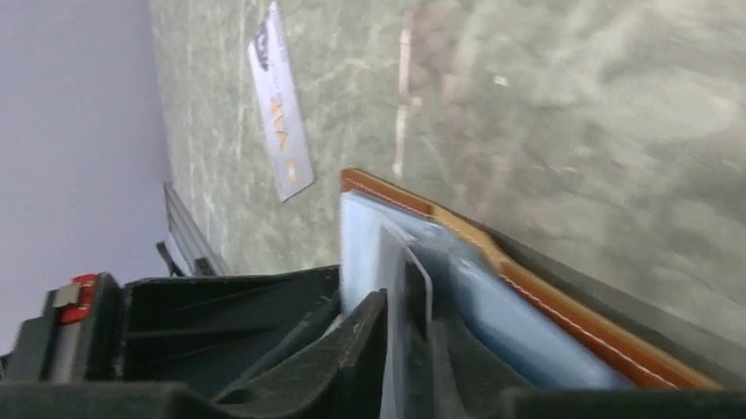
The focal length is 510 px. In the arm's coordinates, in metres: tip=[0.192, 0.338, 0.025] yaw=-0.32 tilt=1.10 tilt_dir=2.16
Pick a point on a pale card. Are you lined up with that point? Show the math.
Pale card: at (280, 122)
Where the gripper would land if lowered vertically: (409, 302)
Error right in the image ≈ -0.136 m
Error up in the image ≈ 0.045 m
Image right, in the arm's axes = (cos(yaw), sin(yaw)) = (cos(-0.32), sin(-0.32)) = (0.949, -0.315)
Image up, in the arm's axes = (-sin(yaw), cos(yaw)) = (0.315, 0.949)
Move = error right · image right + error up · image up = -0.136 · (0.949, -0.315) + 0.045 · (0.315, 0.949) = (-0.115, 0.086) m
New position = tip + move = (0.192, 0.338) + (-0.115, 0.086) = (0.077, 0.424) m
Length of the move = √((-0.115)² + 0.086²) = 0.144 m
Lined up (within 0.02 m)? 0.144 ≥ 0.02, so no
